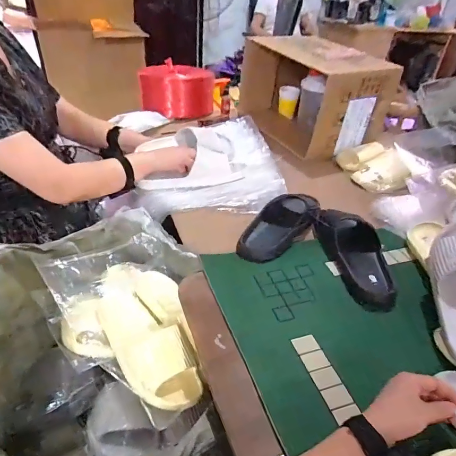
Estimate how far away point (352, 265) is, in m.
0.70
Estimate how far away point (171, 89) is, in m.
1.24
